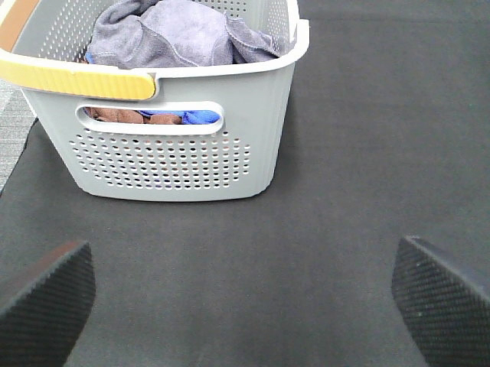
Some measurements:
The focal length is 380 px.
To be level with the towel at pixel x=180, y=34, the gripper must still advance 43.0cm.
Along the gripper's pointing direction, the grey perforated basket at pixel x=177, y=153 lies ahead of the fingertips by 23.4cm.
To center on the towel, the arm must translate left.
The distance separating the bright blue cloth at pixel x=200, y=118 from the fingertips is 32.1cm.
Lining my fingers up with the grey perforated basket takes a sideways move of 5.9cm left.
